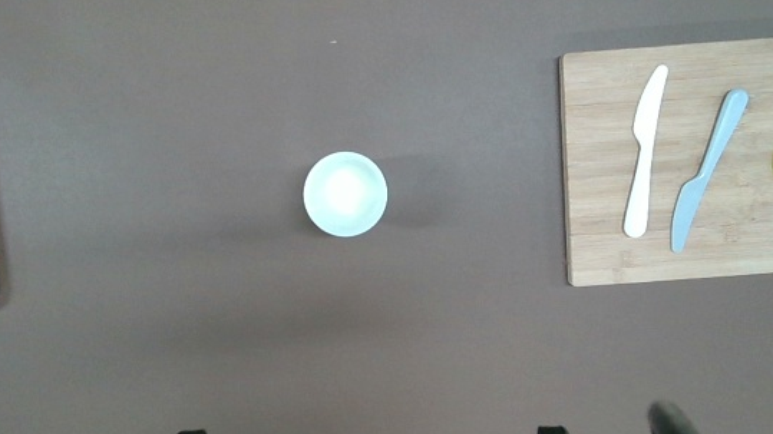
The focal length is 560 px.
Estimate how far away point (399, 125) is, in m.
0.573
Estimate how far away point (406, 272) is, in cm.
59.2
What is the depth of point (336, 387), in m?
0.609
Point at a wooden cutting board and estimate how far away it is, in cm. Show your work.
Location: (755, 225)
Edges: (708, 44), (724, 274)
Size in the image = √((724 − 708)² + (274 − 44)²) = 231 px
Real size ≈ 23.5 cm
Distance from the camera = focal length × real size ÷ size in the image = 560 × 23.5 ÷ 231 = 57.0 cm
